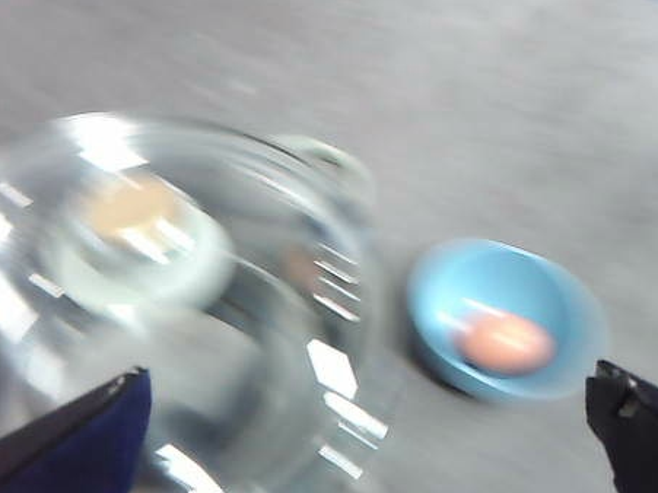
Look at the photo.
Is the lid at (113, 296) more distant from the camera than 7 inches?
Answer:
yep
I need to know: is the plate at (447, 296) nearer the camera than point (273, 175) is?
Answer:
nope
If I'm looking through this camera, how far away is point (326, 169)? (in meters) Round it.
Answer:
about 0.40 meters
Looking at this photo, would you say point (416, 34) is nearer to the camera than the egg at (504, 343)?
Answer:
nope
